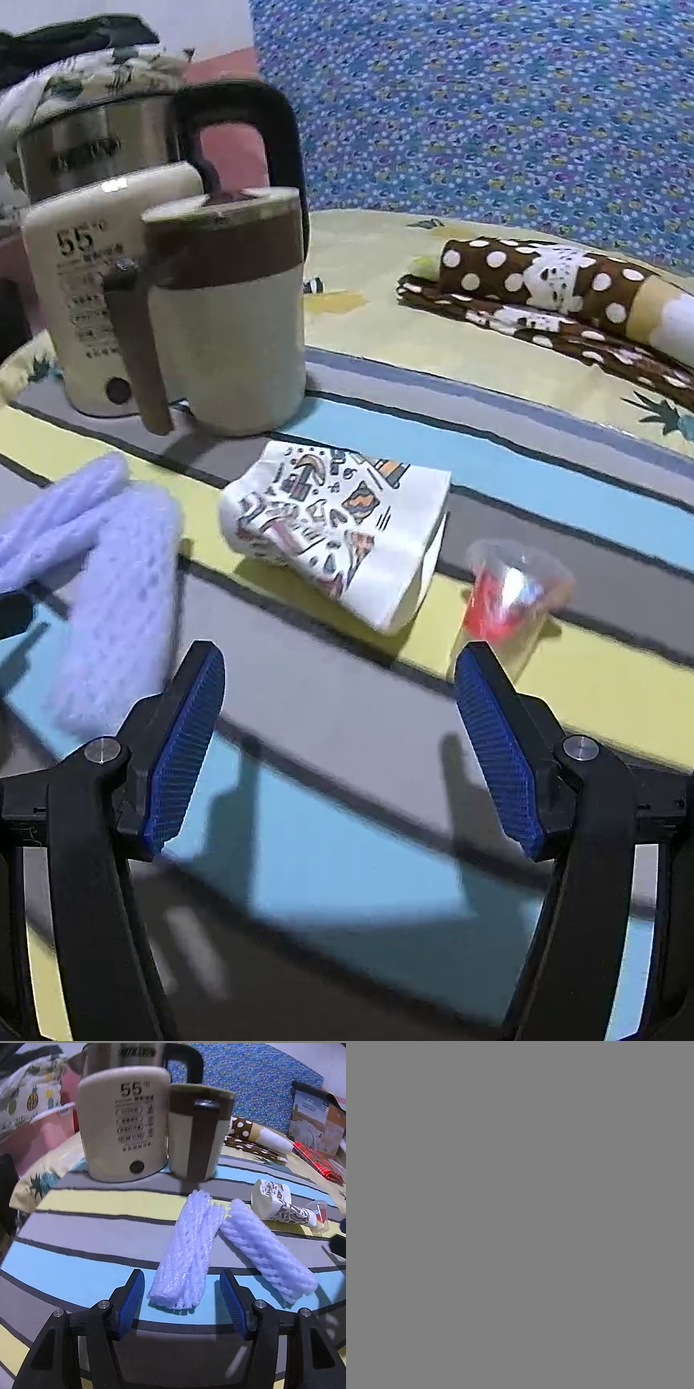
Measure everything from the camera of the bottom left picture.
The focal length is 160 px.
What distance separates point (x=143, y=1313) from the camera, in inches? About 4.1 in.
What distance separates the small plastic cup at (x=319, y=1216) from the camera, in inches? About 6.5 in.
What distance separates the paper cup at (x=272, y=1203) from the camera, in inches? About 6.0 in.
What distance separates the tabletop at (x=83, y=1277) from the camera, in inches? About 4.7 in.
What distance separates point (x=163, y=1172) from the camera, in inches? About 9.6 in.
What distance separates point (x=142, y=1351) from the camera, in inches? About 3.2 in.
